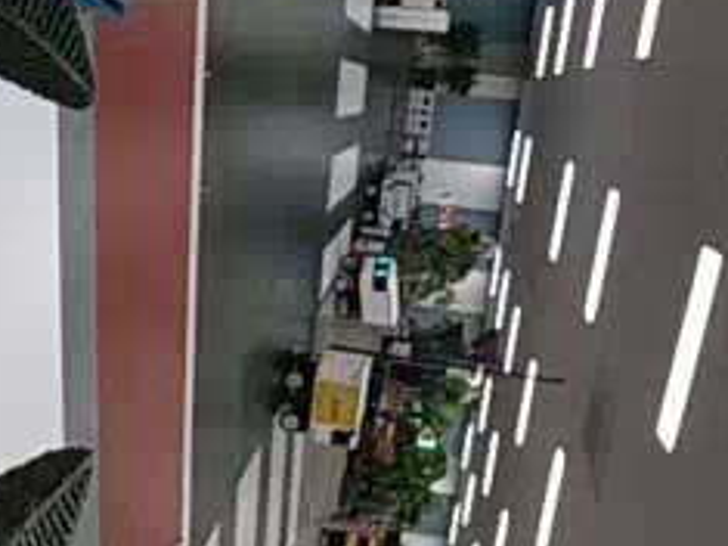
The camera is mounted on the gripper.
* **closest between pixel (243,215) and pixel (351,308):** Pixel (243,215)
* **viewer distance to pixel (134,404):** 9.4 ft
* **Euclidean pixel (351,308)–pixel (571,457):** 9.4 ft
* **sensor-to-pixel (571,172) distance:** 27.6 ft
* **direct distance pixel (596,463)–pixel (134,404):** 13.9 ft
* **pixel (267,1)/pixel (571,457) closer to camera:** Pixel (267,1)
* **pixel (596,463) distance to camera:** 18.8 ft
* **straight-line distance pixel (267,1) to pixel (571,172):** 18.2 ft
